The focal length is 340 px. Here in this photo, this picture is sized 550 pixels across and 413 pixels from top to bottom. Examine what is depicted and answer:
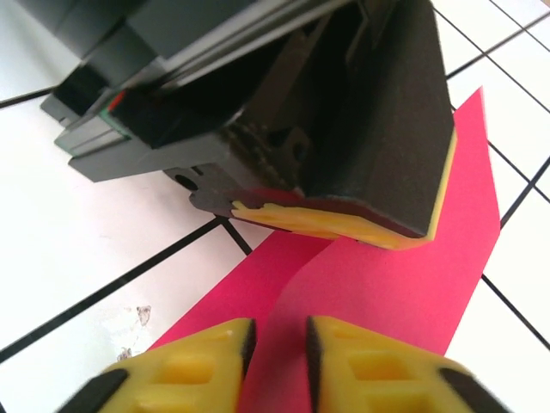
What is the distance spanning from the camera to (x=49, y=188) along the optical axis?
142 millimetres

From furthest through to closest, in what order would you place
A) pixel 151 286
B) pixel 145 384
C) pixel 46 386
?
1. pixel 151 286
2. pixel 46 386
3. pixel 145 384

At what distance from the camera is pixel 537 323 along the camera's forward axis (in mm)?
185

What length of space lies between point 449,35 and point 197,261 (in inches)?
11.96

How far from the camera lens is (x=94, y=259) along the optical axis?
0.13 metres

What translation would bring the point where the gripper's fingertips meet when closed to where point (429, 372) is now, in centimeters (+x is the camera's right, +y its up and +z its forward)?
(2.6, 0.5, -3.2)

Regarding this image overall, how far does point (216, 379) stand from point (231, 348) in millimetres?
11

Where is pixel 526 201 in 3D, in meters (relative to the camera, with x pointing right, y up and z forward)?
(0.172, 0.006, 0.229)

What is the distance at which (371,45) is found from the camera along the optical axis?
0.241 feet

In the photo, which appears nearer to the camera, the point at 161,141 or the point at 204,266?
the point at 161,141

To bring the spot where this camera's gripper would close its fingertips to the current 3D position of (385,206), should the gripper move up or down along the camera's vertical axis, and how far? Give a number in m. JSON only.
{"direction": "up", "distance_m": 0.035}

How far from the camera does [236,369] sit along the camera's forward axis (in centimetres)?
6.5

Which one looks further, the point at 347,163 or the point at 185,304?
the point at 185,304

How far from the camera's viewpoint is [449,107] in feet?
0.28

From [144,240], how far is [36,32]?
13.0cm

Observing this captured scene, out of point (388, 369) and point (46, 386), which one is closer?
point (388, 369)

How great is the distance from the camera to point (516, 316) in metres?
0.18

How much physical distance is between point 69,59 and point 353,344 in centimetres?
19.3

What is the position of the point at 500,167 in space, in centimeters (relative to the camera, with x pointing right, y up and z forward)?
(16.0, 3.0, 23.8)

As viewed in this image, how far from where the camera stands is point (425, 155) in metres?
0.08

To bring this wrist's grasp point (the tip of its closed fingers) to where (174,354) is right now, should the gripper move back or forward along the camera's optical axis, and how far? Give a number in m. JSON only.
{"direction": "back", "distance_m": 0.023}

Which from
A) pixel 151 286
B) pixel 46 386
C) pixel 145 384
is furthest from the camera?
pixel 151 286

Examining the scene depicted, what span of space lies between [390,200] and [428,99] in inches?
1.08

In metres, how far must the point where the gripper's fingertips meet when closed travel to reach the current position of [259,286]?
0.05

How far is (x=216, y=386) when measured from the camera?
0.194 feet

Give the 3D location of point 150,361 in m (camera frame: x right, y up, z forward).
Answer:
(-0.025, -0.030, 0.067)
